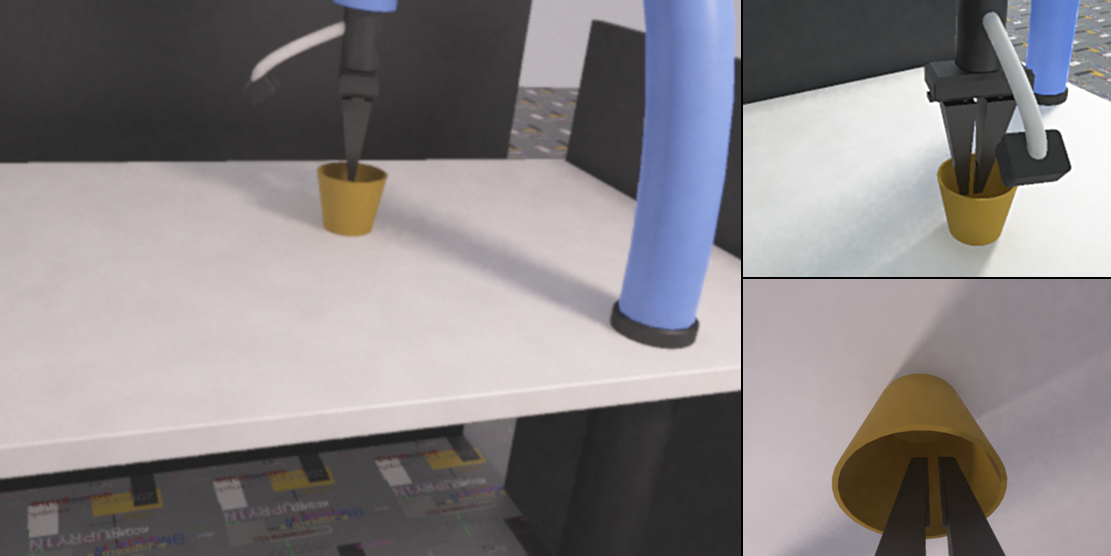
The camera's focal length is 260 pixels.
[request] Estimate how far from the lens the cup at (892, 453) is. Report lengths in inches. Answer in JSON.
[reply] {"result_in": 7.5}
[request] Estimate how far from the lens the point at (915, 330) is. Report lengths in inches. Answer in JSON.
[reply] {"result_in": 6.3}
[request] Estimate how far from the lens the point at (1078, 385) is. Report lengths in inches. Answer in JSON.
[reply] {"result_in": 7.3}
